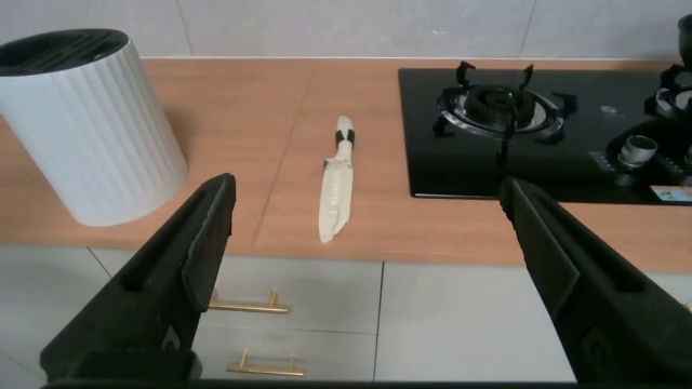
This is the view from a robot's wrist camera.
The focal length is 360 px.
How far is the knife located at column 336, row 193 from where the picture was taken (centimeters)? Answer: around 47.5 centimeters
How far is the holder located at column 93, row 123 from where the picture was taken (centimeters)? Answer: around 36.7 centimeters
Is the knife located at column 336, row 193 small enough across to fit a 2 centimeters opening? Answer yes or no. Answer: no
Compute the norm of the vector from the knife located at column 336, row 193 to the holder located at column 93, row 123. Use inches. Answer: around 11.2 inches
